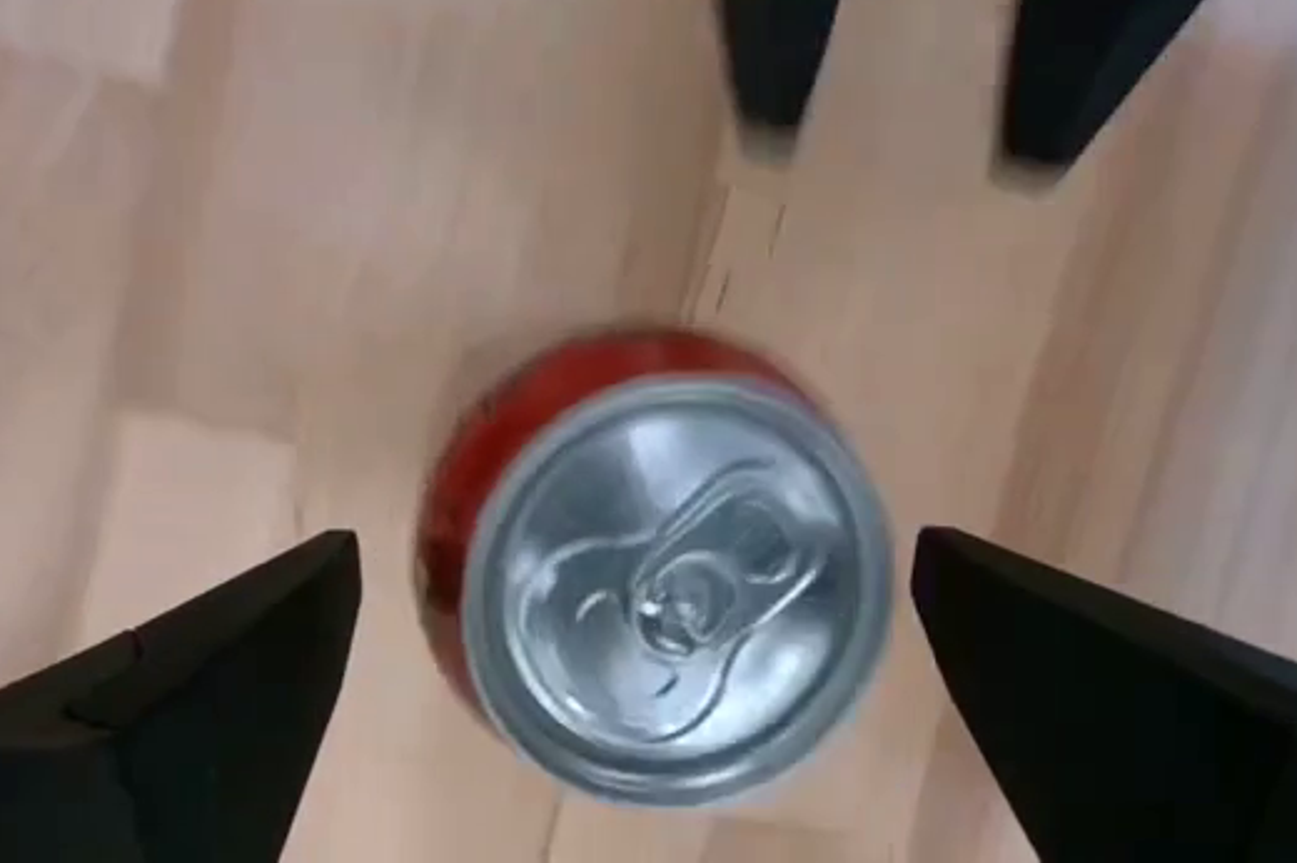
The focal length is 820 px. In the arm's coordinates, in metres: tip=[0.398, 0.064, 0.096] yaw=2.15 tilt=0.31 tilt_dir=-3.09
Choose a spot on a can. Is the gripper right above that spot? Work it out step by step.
Can: pixel (657, 547)
Going straight down, the gripper lands at: (651, 557)
Offset right in the picture ≈ -0.004 m
Offset up in the picture ≈ 0.005 m
Picture right, in the arm's axes = (cos(yaw), sin(yaw)) = (cos(2.15), sin(2.15)) = (-0.547, 0.837)
Picture up, in the arm's axes = (-sin(yaw), cos(yaw)) = (-0.837, -0.547)
Move = offset right · picture right + offset up · picture up = -0.004 · (-0.547, 0.837) + 0.005 · (-0.837, -0.547) = (-0.002, -0.006) m
Target = tip + move = (0.398, 0.064) + (-0.002, -0.006) = (0.396, 0.058) m
Length of the move = √((-0.002)² + (-0.006)²) = 0.006 m
Lined up (within 0.02 m)? 0.006 < 0.02, so yes
